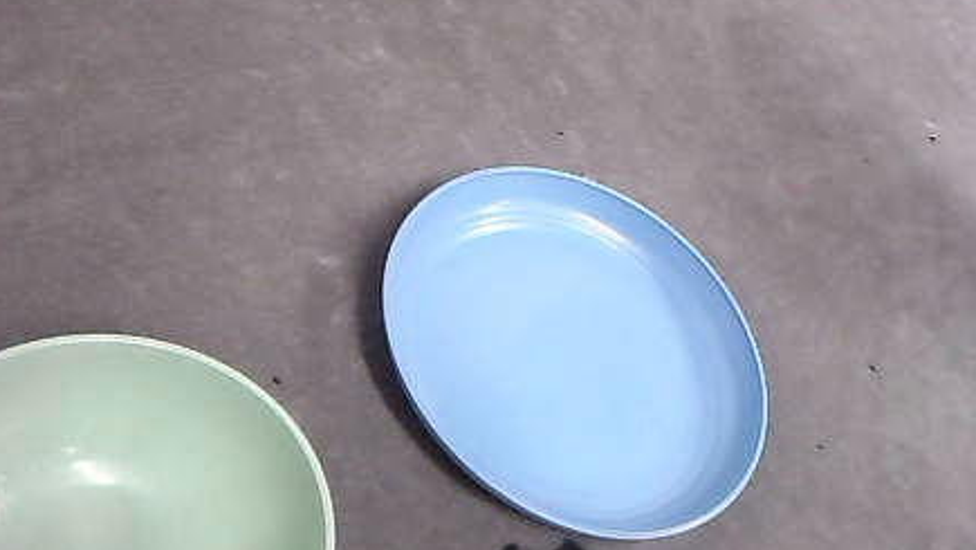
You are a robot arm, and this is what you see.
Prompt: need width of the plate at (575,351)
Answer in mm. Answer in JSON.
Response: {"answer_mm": 197}

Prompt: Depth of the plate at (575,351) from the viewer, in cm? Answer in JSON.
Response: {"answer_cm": 49.2}

